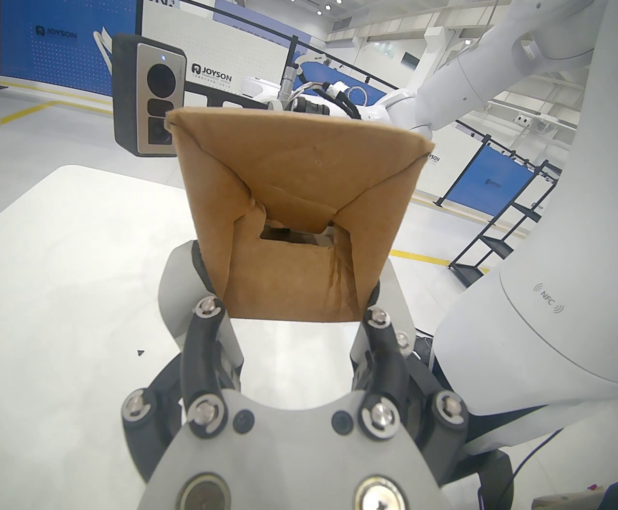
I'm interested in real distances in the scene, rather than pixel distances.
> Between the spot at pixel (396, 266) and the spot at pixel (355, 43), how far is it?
Close to 549 cm.
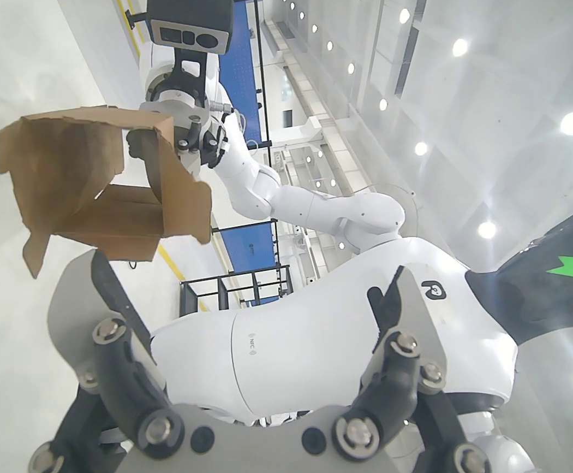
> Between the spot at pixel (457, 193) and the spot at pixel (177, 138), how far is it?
Close to 518 cm.
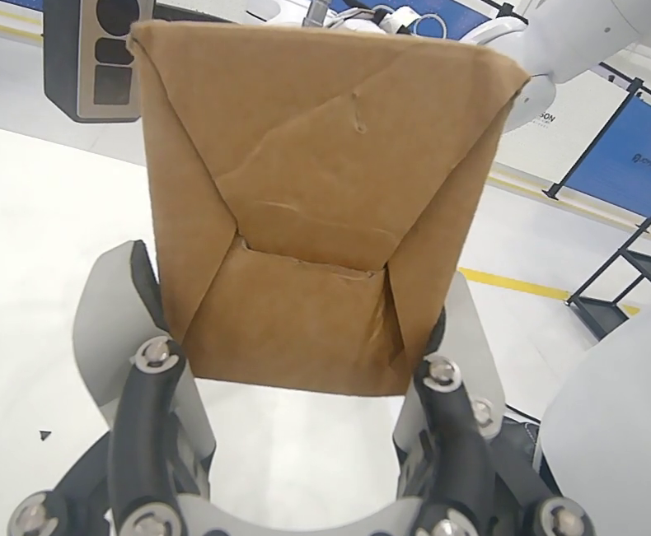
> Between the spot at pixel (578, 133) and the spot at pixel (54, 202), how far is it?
Close to 409 cm.
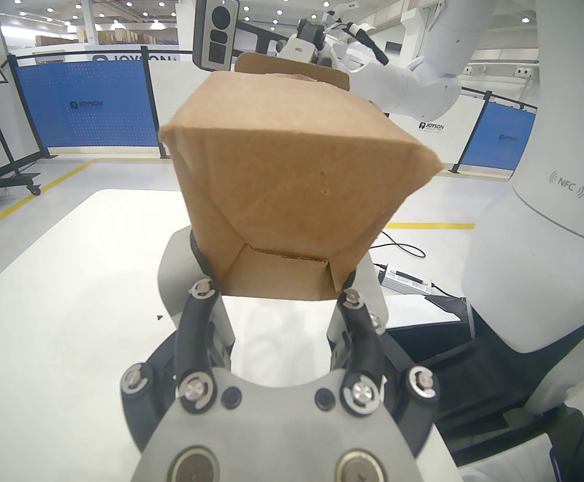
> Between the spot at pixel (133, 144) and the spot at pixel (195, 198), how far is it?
Close to 343 cm.
